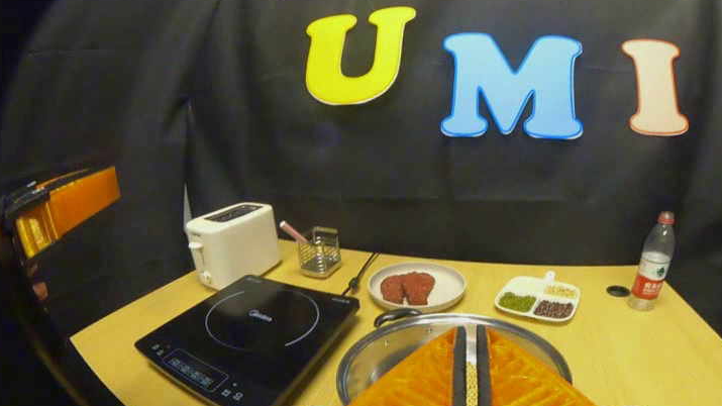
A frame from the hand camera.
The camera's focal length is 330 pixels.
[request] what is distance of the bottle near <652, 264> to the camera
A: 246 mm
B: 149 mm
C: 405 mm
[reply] C
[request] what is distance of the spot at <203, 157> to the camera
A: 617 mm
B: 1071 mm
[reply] B
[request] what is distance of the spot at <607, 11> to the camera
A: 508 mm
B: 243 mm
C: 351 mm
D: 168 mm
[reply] A
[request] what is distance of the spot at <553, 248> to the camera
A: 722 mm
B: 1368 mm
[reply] A
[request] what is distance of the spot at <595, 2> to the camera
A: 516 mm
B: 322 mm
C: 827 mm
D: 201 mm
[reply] A
